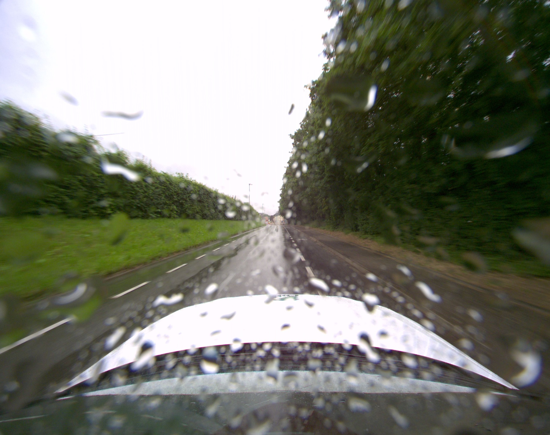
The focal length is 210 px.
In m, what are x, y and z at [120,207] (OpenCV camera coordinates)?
(-7.83, -0.42, 10.16)

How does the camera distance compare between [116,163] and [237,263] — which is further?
[116,163]

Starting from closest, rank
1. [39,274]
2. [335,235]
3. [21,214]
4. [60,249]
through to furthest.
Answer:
[39,274] → [60,249] → [21,214] → [335,235]

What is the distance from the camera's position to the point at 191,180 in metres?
17.6

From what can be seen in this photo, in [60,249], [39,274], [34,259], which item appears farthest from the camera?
[60,249]

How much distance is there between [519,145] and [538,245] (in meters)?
2.01

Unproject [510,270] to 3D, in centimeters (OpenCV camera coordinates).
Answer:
(491, 114, 436)

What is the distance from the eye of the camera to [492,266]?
15.4 ft

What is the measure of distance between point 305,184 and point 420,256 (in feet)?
68.1

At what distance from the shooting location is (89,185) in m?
8.46

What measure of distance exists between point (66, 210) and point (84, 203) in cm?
62

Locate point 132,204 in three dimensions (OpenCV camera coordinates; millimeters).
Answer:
(-7817, -606, 11003)

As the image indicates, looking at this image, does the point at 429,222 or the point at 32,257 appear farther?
the point at 429,222

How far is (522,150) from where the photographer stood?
161 inches

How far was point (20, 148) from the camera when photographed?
20.5ft

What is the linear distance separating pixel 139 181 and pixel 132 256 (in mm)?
5904

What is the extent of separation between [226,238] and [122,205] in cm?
858

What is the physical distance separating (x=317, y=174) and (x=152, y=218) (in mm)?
11204

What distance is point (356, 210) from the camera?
542 inches

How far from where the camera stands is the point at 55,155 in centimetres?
729

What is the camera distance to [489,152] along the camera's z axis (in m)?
4.84

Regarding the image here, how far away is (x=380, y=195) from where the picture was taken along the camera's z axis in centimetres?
925

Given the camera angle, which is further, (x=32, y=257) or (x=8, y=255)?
(x=32, y=257)
